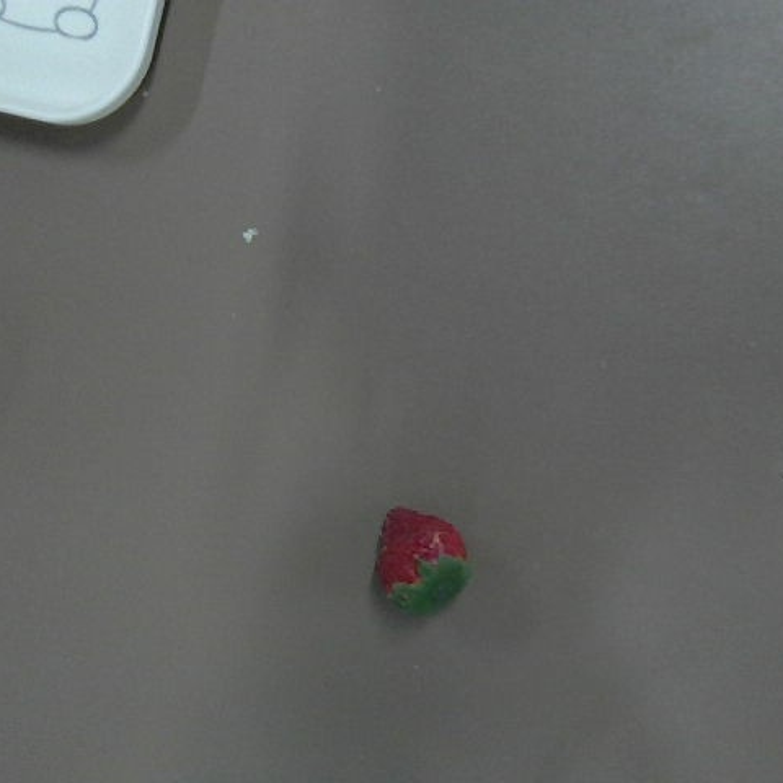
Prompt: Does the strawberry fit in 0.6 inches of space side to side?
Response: no

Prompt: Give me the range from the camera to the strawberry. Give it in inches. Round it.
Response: 10 inches

